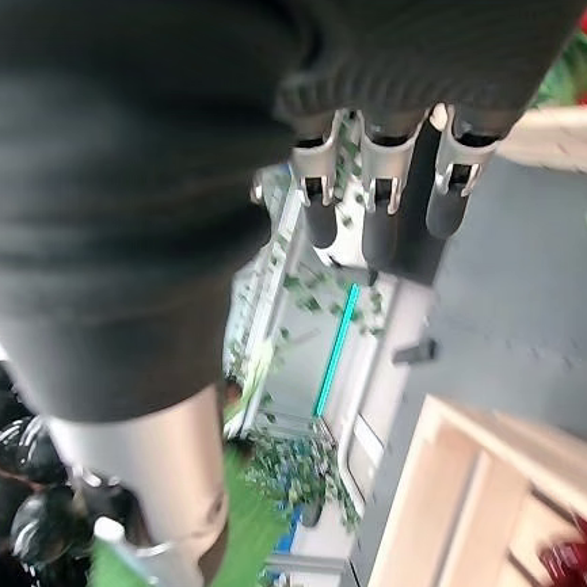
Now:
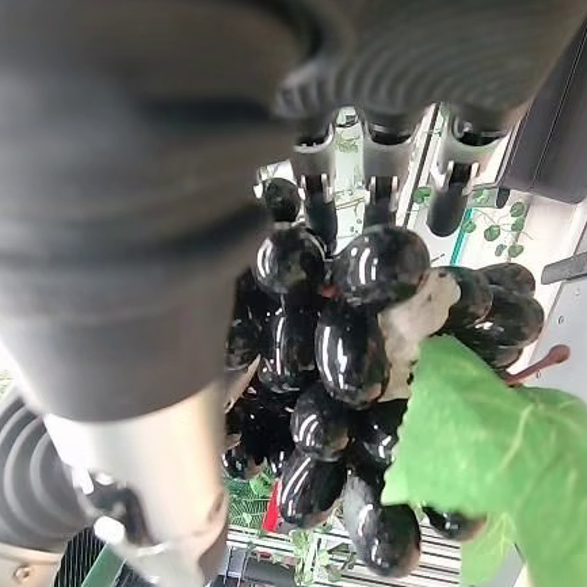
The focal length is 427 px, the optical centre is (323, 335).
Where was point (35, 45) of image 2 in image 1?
on the gripper
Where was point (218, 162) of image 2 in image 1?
on the gripper
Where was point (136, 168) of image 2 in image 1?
on the gripper
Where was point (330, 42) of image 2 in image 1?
on the gripper
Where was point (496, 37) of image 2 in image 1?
on the gripper
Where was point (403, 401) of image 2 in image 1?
hidden
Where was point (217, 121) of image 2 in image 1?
on the gripper
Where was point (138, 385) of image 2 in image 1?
on the gripper
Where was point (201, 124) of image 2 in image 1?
on the gripper
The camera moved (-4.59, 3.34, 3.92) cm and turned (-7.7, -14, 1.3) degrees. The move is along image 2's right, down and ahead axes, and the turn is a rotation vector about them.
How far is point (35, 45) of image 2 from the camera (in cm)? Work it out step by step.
In image 1: it moves with the camera, so can't triangulate
Estimated depth ≈ 4.0 cm
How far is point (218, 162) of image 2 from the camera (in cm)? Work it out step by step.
In image 1: it moves with the camera, so can't triangulate
Estimated depth ≈ 5.5 cm
